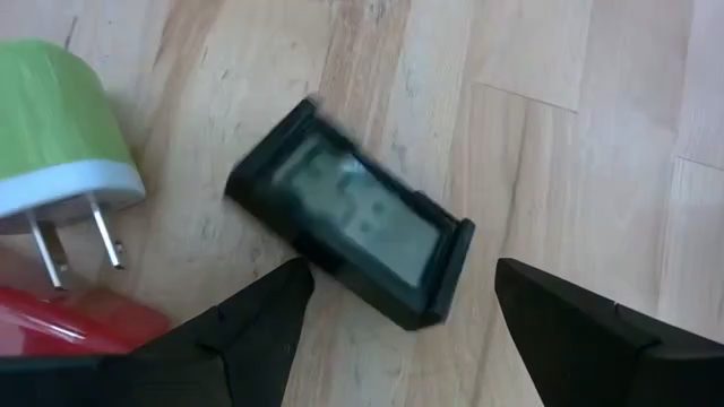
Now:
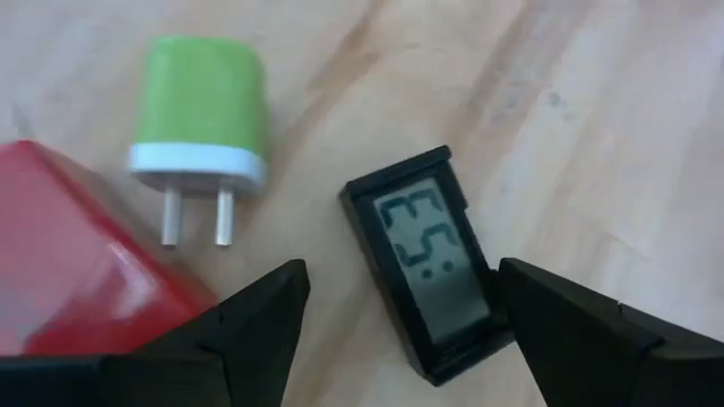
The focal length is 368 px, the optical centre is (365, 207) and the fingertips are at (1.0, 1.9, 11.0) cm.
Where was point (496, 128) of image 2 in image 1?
[381, 28]
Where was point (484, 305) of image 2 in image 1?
[431, 229]
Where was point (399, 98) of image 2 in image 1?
[264, 31]
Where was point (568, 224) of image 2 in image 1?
[489, 103]
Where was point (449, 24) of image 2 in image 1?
out of view
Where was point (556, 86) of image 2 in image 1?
out of view
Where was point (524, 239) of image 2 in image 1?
[448, 136]
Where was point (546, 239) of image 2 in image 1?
[471, 127]
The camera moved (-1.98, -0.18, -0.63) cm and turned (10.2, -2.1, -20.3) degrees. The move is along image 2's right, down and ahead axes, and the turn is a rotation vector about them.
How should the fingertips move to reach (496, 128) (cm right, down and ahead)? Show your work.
Same point in image 1: (381, 28)
Lens distortion: small
Without the rotation = (381, 28) rotated by (-10.2, 2.1, 20.3) degrees = (439, 119)
Parallax in x = 439 - 496 = -57 px
Pixels from centre = 439 - 365 = 74 px
Depth = (focal length * move right - pixels from centre * move ahead) / parallax = (368 * (-1.98) - 74 * (-0.63)) / (-57) = (-728.64 - (-46.62)) / (-57) = -682.02 / (-57) = 12.0 cm
Right of the camera = (x - centre x) * depth / focal length = (496 - 365) * 12.0 / 368 = 4.3 cm
Down from the camera = (y - centre y) * depth / focal length = (128 - 207) * 12.0 / 368 = -2.6 cm
From the fingertips = (right, down, depth) - fingertips = (4.3, -2.6, 12.0) - (1.0, 1.9, 11.0) = (3.3, -4.5, 1.0) cm
Is that point where the fingertips would close? no
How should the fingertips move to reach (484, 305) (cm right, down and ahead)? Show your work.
Same point in image 1: (431, 229)
Lens distortion: small
Without the rotation = (431, 229) rotated by (-10.2, 2.1, 20.3) degrees = (423, 320)
Parallax in x = 423 - 484 = -61 px
Pixels from centre = 423 - 365 = 58 px
Depth = (focal length * move right - pixels from centre * move ahead) / parallax = (368 * (-1.98) - 58 * (-0.63)) / (-61) = (-728.64 - (-36.54)) / (-61) = -692.1 / (-61) = 11.3 cm
Right of the camera = (x - centre x) * depth / focal length = (484 - 365) * 11.3 / 368 = 3.7 cm
Down from the camera = (y - centre y) * depth / focal length = (305 - 207) * 11.3 / 368 = 3.0 cm
From the fingertips = (right, down, depth) - fingertips = (3.7, 3.0, 11.3) - (1.0, 1.9, 11.0) = (2.7, 1.1, 0.3) cm
Is that point where the fingertips would close? maybe
